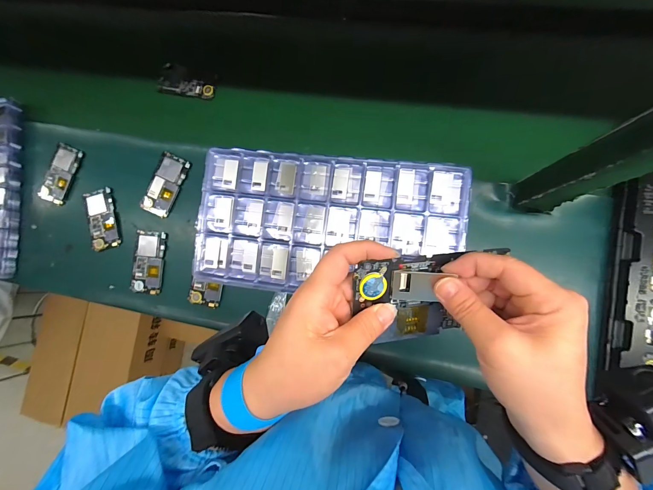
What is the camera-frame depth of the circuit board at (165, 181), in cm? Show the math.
Edge pixels: (178, 156), (152, 213)
True size across the view ≈ 12.2 cm
Size in the image = √((178 - 152)² + (213 - 156)²) = 63 px
Focal length ≈ 310 px
Distance = focal length × true size / size in the image = 310 × 12.2 / 63 = 60.0 cm
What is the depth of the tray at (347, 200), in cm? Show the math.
Edge pixels: (198, 211), (467, 232)
True size across the view ≈ 39.3 cm
Size in the image = √((467 - 198)² + (232 - 211)²) = 270 px
Distance = focal length × true size / size in the image = 310 × 39.3 / 270 = 45.1 cm
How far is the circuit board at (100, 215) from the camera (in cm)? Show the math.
Edge pixels: (96, 190), (108, 249)
True size across the view ≈ 11.8 cm
Size in the image = √((108 - 96)² + (249 - 190)²) = 60 px
Distance = focal length × true size / size in the image = 310 × 11.8 / 60 = 61.0 cm
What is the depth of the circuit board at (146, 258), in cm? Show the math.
Edge pixels: (153, 231), (145, 293)
True size across the view ≈ 12.2 cm
Size in the image = √((153 - 145)² + (293 - 231)²) = 63 px
Distance = focal length × true size / size in the image = 310 × 12.2 / 63 = 60.0 cm
